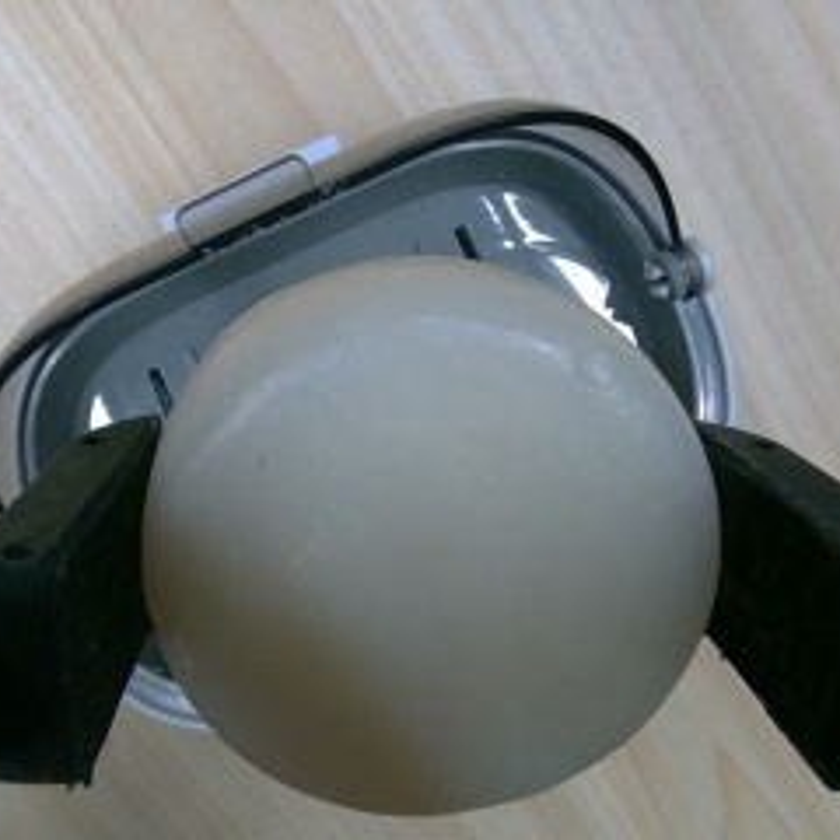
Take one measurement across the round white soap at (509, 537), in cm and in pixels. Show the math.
True span: about 6.1 cm
Edge pixels: (145, 537), (715, 537)
Span in the image = 715 - 145 = 570 px
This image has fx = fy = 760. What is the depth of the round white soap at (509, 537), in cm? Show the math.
Distance = focal length * true span / span in the image = 760 * 6.1 / 570 = 8.1 cm
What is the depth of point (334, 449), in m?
0.075
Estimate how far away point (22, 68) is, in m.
0.163
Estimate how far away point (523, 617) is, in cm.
7.9
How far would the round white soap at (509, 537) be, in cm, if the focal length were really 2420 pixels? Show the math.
Distance = focal length * true span / span in the image = 2420 * 6.1 / 570 = 25.9 cm
